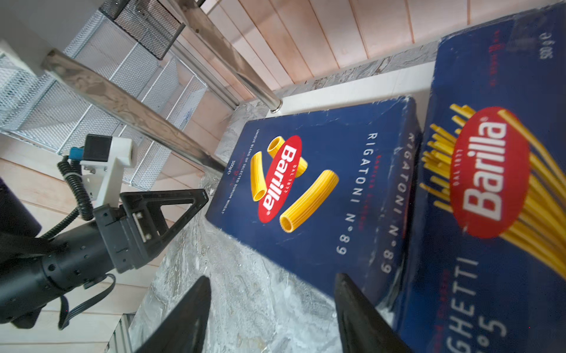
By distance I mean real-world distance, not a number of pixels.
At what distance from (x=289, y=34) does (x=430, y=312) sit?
49.3 centimetres

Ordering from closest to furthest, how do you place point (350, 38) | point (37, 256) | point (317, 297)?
point (37, 256), point (317, 297), point (350, 38)

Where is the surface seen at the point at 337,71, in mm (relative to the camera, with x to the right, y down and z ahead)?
(156, -219, 451)

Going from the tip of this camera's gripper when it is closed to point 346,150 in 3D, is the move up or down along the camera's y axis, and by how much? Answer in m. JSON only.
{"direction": "up", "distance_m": 0.067}

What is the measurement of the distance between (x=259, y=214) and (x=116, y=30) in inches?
25.11

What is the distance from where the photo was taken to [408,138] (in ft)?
0.436

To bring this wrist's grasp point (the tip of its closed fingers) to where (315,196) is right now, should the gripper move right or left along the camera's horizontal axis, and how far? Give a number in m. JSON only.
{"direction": "right", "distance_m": 0.039}

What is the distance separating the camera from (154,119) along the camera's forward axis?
0.259 metres

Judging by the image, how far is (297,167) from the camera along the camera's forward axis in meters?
0.186

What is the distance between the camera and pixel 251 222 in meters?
0.194

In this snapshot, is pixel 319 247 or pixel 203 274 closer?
pixel 319 247

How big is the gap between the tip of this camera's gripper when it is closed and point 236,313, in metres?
0.285

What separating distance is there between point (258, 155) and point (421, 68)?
0.207m

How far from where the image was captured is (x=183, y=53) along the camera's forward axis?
2.014ft

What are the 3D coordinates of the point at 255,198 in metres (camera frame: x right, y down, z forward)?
(-0.015, 0.025, 0.206)

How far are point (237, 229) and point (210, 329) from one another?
25.6 cm

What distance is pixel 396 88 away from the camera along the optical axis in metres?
0.234

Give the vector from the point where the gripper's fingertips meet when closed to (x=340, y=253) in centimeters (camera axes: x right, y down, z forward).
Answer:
(4.8, -0.1, 3.5)

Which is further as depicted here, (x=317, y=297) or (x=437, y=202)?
(x=317, y=297)

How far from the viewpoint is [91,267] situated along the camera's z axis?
0.649 feet

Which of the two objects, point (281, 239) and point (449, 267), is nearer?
point (449, 267)

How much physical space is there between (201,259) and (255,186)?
0.323m

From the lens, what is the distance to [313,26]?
0.402 m

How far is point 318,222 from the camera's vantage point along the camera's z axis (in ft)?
0.490

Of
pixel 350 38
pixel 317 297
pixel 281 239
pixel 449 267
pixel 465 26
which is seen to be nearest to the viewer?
pixel 449 267

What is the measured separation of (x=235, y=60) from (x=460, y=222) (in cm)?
33.7

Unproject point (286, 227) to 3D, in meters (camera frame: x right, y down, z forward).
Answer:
(0.014, 0.043, 0.166)
